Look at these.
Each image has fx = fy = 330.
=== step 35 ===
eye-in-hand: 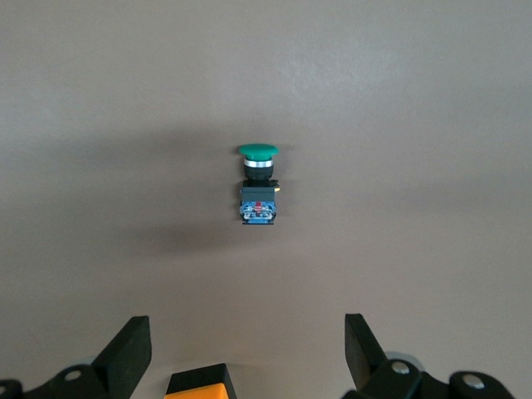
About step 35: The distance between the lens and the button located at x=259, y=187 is 32.5 cm.
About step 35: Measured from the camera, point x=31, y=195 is 34.9 cm away.
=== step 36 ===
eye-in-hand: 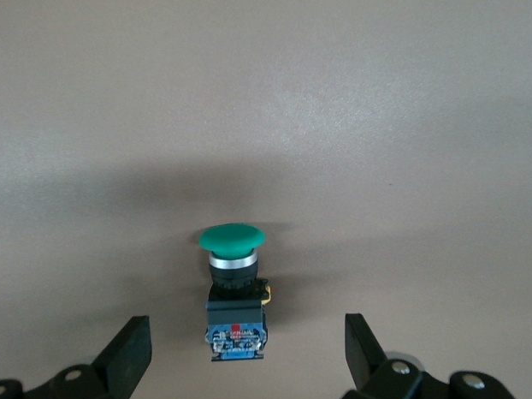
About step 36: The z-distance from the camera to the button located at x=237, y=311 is 19.4 cm.
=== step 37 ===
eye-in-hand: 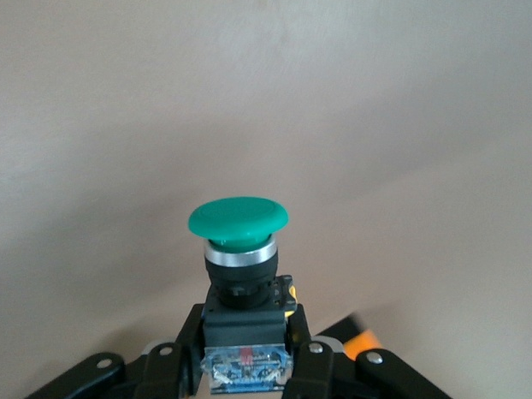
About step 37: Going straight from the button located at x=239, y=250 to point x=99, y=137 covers 20.8 cm.
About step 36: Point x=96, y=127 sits 20.3 cm from the camera.
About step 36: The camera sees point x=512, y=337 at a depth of 23.2 cm.
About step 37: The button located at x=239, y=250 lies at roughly 12.2 cm from the camera.
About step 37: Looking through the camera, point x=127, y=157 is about 27.9 cm away.
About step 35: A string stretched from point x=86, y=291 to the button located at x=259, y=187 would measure 23.7 cm.
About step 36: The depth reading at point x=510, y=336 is 23.1 cm.
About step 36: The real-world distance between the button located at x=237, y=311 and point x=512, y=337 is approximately 19.8 cm.
